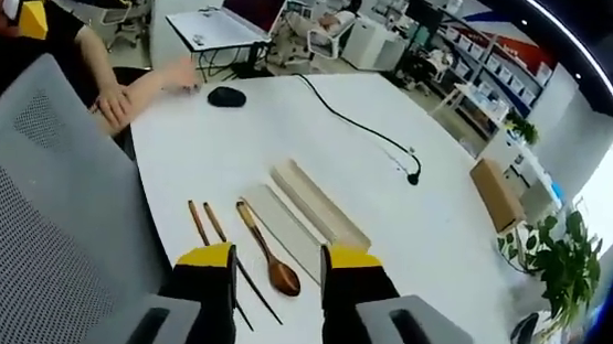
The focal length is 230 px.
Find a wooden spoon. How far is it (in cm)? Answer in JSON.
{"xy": [285, 280], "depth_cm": 30.3}
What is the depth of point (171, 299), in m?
0.057
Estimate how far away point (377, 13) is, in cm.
479.7
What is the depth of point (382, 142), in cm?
65.9
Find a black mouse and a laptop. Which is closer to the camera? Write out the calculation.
Black mouse: at (229, 98), depth ≈ 57.9 cm
Laptop: at (247, 15), depth ≈ 74.0 cm
Comparison: 57.9 < 74.0
Answer: black mouse
